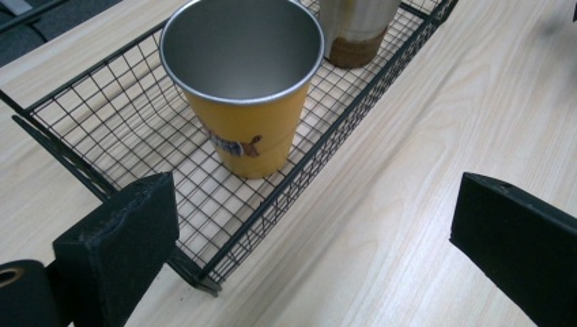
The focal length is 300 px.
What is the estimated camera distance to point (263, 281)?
0.21 metres

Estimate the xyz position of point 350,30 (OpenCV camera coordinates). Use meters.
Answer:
(0.054, -0.117, 0.260)

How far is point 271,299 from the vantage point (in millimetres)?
204

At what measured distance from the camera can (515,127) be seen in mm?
279

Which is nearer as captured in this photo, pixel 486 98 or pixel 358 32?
pixel 358 32

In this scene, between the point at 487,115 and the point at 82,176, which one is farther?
the point at 487,115

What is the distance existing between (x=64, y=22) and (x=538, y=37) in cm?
168.3

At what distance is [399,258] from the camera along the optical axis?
220 mm

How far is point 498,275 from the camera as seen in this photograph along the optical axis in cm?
7.8

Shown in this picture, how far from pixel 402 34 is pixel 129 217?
0.35 meters

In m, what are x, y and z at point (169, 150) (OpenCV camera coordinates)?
(-0.101, -0.011, 0.251)

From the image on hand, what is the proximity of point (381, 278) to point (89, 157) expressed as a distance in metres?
0.25

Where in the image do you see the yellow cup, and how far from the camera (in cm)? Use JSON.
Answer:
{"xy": [246, 82], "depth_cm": 23.2}

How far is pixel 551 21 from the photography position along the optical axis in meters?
0.35

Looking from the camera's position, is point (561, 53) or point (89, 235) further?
point (561, 53)

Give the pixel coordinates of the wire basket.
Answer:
[102, 130]

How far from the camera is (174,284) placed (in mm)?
204

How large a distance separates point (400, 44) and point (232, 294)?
29.8cm

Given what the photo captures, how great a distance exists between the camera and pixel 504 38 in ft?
1.10
